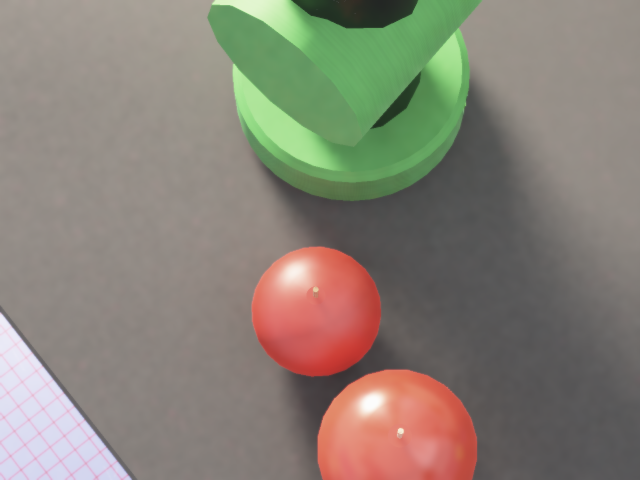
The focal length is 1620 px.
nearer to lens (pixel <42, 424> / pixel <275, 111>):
pixel <275, 111>
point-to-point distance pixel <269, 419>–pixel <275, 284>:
2.9 in
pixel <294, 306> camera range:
29.0 in
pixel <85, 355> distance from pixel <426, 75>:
8.5 in
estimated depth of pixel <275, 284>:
29.3 in
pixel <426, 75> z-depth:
31.2 in
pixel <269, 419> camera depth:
30.5 in
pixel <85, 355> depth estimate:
31.0 in
